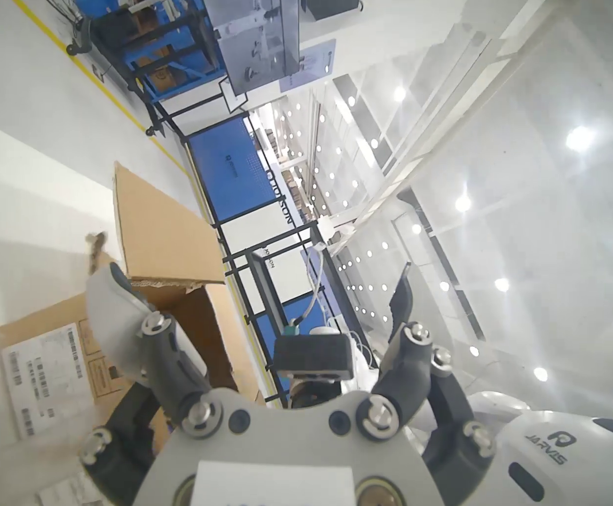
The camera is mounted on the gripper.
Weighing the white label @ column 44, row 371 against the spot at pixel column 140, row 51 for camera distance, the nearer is the white label @ column 44, row 371.
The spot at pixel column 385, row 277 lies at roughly 6.69m from the camera.
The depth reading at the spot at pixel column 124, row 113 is 2.02m.
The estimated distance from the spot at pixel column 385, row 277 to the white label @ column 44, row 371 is 6.96m.
